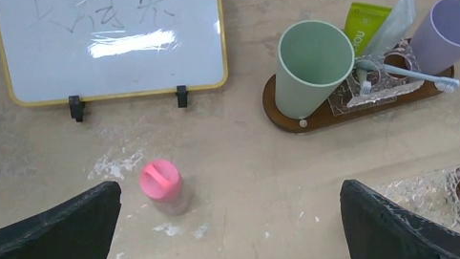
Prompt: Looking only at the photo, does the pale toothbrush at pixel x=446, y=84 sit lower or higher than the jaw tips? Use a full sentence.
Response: In the photo, the pale toothbrush at pixel x=446, y=84 appears higher than the jaw tips.

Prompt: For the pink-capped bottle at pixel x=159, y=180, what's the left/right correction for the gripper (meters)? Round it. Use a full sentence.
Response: For the fingers to line up with the pink-capped bottle at pixel x=159, y=180, the hand should shift 0.08 m left.

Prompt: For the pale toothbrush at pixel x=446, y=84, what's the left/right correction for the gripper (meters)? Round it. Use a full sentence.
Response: For the fingers to line up with the pale toothbrush at pixel x=446, y=84, the hand should shift 0.23 m right.

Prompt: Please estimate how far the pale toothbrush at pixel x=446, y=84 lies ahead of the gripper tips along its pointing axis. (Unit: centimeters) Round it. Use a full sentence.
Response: The pale toothbrush at pixel x=446, y=84 lies ahead of the gripper tips, along the gripper axis, by 23 cm.

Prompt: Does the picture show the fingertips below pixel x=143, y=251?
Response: No.

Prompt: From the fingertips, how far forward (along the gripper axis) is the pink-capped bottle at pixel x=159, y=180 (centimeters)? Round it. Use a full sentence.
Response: The along-axis distance from the fingertips to the pink-capped bottle at pixel x=159, y=180 works out to 13 cm.

